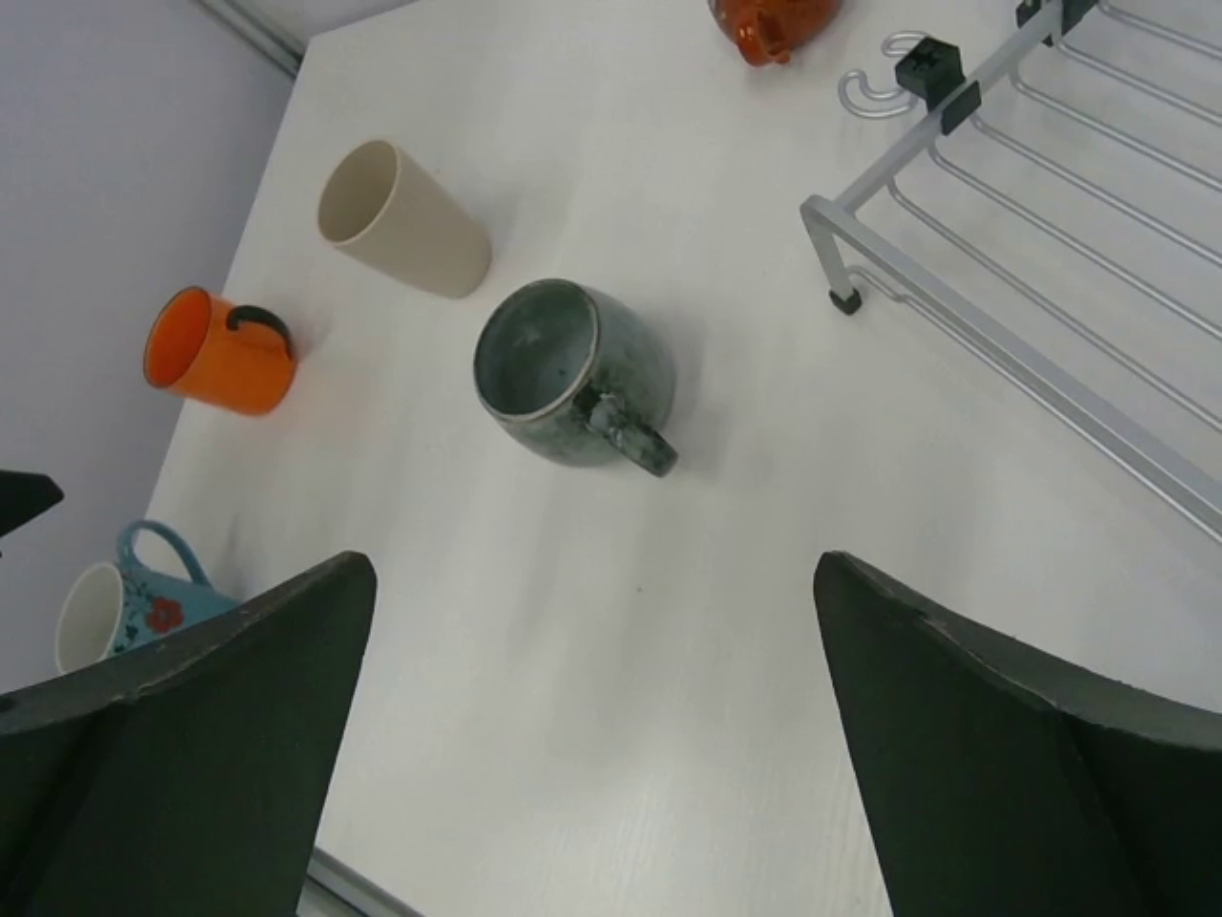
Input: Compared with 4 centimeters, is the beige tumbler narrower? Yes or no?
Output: No
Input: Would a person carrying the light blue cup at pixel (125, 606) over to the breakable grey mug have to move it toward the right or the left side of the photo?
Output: Right
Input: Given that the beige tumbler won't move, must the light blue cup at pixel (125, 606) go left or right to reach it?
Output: Right
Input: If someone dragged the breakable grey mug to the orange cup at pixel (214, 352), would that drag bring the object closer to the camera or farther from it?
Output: Farther
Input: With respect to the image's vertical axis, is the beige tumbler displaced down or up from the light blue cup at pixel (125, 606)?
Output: Up
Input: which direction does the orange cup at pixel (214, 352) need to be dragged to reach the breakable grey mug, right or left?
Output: Right
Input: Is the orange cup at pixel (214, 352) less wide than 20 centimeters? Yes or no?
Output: Yes
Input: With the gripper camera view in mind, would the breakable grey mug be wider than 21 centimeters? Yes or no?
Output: No
